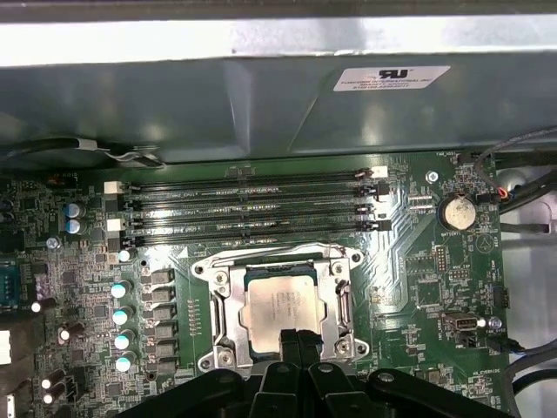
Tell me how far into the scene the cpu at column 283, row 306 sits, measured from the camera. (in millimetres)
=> 199 mm
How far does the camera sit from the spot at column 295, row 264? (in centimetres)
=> 20.2 cm
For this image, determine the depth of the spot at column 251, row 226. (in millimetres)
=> 205 mm
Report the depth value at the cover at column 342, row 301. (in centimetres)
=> 20.4 cm
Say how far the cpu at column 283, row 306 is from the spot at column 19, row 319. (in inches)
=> 5.6 in
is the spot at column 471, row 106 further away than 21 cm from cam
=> No
